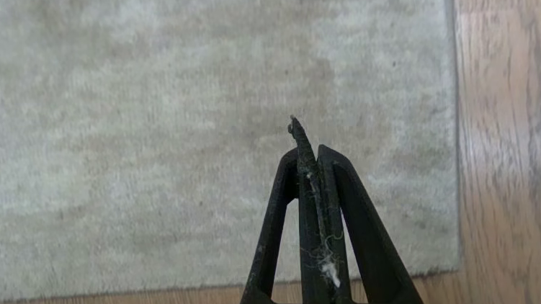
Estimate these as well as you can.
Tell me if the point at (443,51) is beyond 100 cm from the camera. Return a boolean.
false
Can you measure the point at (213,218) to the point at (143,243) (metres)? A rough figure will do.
0.10 m
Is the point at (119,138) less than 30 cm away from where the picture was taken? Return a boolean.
false
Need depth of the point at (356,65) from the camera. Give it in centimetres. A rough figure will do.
Approximately 61 cm.
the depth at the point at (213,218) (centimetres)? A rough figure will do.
Somewhere near 61 cm.
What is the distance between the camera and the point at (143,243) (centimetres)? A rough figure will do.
61 cm from the camera.
